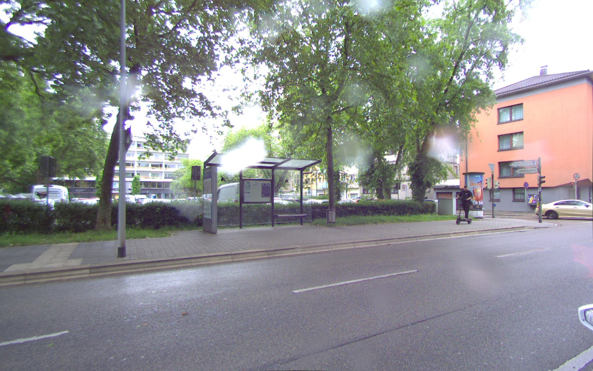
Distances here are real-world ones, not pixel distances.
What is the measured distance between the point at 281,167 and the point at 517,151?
28720 mm

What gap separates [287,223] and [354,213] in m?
6.13

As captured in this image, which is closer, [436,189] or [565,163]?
[565,163]

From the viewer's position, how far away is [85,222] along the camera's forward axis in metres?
11.5

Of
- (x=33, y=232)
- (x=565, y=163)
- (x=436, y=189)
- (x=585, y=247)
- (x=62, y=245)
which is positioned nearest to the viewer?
(x=62, y=245)

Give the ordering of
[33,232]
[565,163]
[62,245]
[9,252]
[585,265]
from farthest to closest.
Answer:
[565,163] > [33,232] > [62,245] > [9,252] > [585,265]

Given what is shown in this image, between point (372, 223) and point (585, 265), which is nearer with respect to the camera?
point (585, 265)

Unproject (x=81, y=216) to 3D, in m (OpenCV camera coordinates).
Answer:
(-8.68, 1.12, 12.15)

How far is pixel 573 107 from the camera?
89.5 ft

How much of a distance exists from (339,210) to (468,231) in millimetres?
7091

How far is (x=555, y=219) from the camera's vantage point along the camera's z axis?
63.0 ft

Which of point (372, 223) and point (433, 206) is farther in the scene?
point (433, 206)

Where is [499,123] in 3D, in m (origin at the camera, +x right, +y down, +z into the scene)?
(21.31, -6.60, 32.31)

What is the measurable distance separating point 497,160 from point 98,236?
36.4 metres

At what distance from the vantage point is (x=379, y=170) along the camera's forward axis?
25.6m

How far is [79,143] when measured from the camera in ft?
150

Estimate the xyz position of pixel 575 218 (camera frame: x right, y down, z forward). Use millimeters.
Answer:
(18027, 1934, 19799)

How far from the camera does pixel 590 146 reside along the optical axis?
27.6 metres

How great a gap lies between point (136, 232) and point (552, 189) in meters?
34.7

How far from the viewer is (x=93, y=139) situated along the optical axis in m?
48.5

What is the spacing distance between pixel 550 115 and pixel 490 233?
24.1 meters

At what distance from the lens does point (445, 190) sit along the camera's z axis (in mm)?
37930

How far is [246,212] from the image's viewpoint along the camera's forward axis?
50.3 ft
